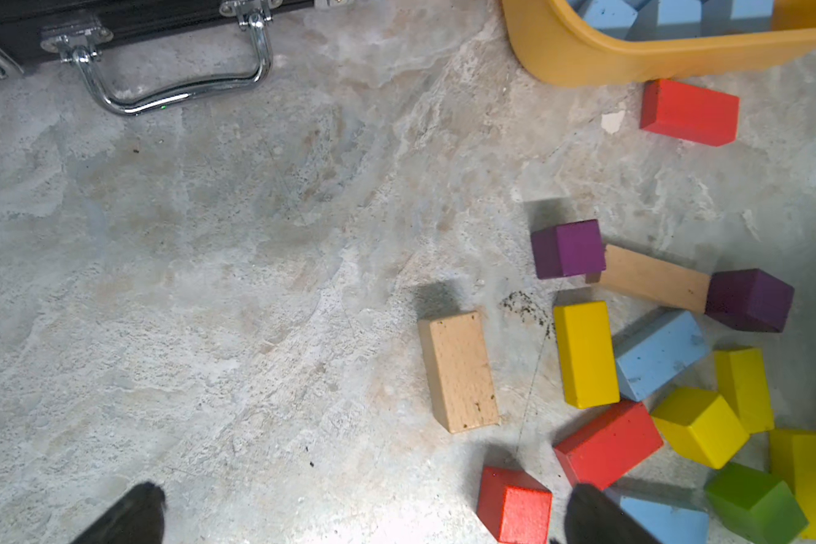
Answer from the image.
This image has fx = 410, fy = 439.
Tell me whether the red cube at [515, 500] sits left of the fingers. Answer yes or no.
No.
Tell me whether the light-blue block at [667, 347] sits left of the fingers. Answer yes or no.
No.
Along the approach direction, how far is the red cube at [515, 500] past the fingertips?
87 mm.
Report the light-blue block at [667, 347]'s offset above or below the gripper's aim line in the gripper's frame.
Down: 75 mm.
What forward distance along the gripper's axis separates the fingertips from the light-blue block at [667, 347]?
150 mm.
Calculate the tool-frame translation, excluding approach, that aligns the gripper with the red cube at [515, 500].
Right: 85 mm / down: 125 mm.
